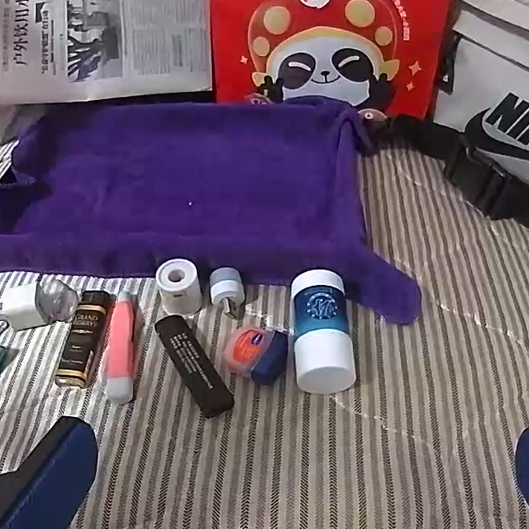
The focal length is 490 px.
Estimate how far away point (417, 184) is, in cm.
45.7
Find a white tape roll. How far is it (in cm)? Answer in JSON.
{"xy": [178, 276], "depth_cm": 33.6}
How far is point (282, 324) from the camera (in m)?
0.34
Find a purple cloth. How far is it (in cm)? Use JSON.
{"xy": [103, 190], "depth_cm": 42.9}
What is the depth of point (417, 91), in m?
0.48
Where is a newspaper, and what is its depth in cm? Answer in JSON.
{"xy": [81, 9], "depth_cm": 41.3}
